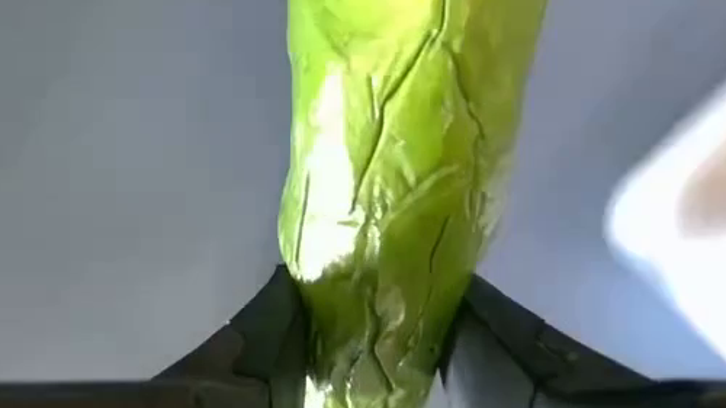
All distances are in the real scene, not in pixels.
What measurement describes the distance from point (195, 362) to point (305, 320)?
2.6 centimetres

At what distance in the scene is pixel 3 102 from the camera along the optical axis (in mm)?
108

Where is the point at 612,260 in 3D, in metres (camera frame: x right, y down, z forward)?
(0.086, 0.020, 0.168)

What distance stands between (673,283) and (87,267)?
0.651ft

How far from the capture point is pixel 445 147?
67 millimetres

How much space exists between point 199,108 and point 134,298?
6.4cm

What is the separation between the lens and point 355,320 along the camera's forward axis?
0.254 ft

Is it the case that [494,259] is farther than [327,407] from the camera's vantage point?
Yes

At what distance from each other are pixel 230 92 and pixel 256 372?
7.9 centimetres

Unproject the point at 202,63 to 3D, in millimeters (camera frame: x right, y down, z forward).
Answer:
(-40, -35, 114)

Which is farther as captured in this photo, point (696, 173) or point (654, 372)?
point (654, 372)

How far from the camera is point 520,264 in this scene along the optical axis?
16.2cm

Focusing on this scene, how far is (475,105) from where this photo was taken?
0.215 ft

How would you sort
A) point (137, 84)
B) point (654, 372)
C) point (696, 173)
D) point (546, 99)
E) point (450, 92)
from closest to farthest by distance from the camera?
point (450, 92) < point (137, 84) < point (546, 99) < point (696, 173) < point (654, 372)

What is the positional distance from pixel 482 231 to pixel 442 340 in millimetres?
23

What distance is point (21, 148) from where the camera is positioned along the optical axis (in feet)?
0.373

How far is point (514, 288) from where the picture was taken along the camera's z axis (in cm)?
16.6

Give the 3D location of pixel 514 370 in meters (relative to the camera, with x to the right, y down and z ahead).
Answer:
(0.021, 0.023, 0.067)

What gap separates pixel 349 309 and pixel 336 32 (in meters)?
0.043

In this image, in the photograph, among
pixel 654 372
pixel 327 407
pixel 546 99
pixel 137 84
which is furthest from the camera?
pixel 654 372

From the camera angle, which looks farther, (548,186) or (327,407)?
(548,186)

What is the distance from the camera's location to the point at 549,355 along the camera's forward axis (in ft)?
0.219

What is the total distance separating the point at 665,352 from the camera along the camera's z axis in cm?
19.6
